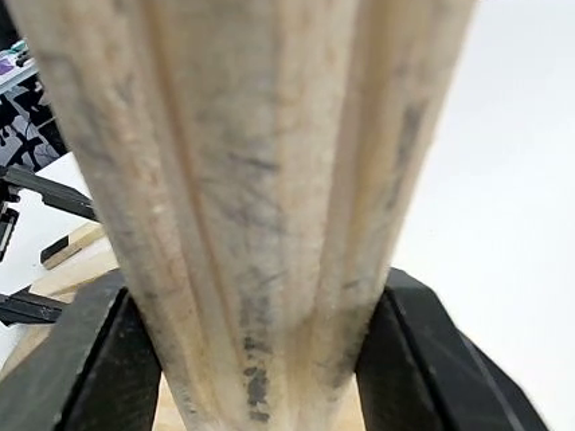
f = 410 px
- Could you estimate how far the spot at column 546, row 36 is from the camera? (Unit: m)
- 0.325 m from the camera.
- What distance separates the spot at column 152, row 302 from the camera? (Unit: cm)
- I'd say 6.4 cm.
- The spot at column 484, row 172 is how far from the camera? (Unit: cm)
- That's 24.5 cm.
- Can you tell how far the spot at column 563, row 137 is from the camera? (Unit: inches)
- Somewhere near 9.5 in.
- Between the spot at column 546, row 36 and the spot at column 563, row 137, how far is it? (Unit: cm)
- About 12.6 cm, straight-line.
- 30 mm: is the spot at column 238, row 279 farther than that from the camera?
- yes
